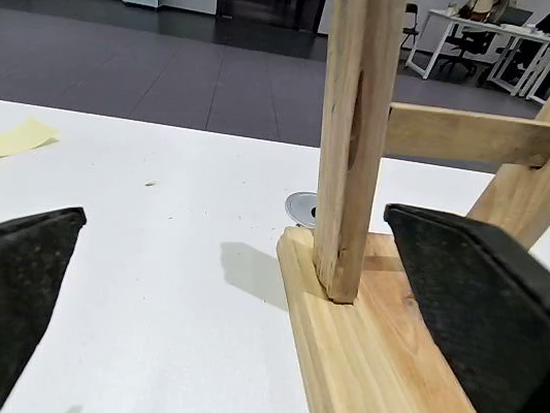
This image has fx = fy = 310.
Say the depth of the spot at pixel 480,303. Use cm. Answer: 6.5 centimeters
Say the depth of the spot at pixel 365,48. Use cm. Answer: 14.6 centimeters
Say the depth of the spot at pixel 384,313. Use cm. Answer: 22.1 centimeters
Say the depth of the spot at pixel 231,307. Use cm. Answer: 22.1 centimeters
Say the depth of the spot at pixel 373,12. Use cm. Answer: 13.8 centimeters
